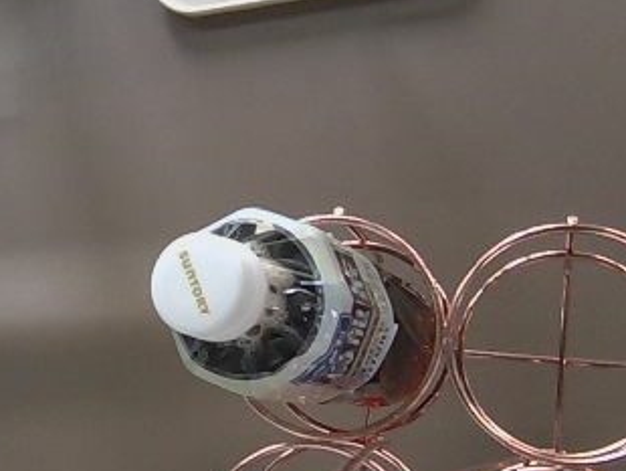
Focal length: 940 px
Can you tell how far point [156, 130] is from the camera, in centimetres?
about 62.7cm
So how far is point [394, 130] from point [608, 433], in centimetres?
about 22.2cm
What is the distance between the camera and point [536, 223], in centimetres?
about 58.0cm
Is point [305, 126] out past 100cm from the camera?
nope
How far does point [517, 152] lie from the point of view of this shot, in centimetres?
about 59.0cm
Next, the distance between point [536, 223] and point [517, 152]. Answer in centimetres.
about 4.5cm
